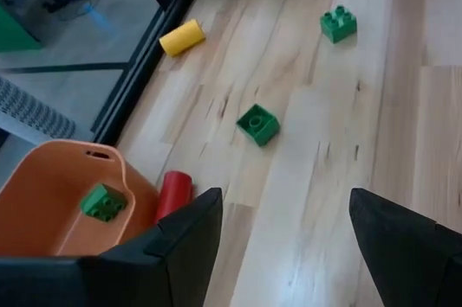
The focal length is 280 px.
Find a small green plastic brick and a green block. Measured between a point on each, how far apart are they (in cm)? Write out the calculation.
Small green plastic brick: pixel (257, 122), depth ≈ 30.2 cm
Green block: pixel (103, 202), depth ≈ 29.2 cm
Gap in the image plane ≈ 18.3 cm
Depth gap = 30.2 − 29.2 = 1.0 cm
Distance = √(gap in the image plane² + depth gap²) = √(18.3² + 1.0²) = 18.3 cm
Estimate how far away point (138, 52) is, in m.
2.110
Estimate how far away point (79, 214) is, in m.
0.330
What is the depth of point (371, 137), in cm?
26.8
